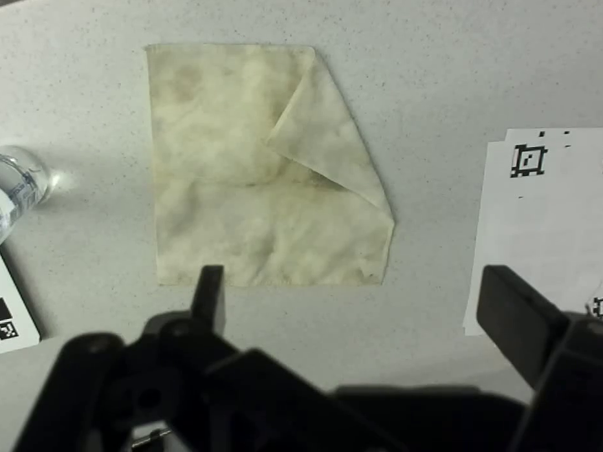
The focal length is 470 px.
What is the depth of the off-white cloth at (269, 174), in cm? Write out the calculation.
True size: about 28.2 cm
Edges: (268, 46), (271, 284)
Size in pixels = sqrt((271 - 268)^2 + (284 - 46)^2) = 238 px
Depth = focal length * true size / size in pixels = 470 * 28.2 / 238 = 55.7 cm
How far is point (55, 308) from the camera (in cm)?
59.9
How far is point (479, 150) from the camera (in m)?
0.545
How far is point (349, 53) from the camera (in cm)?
49.0
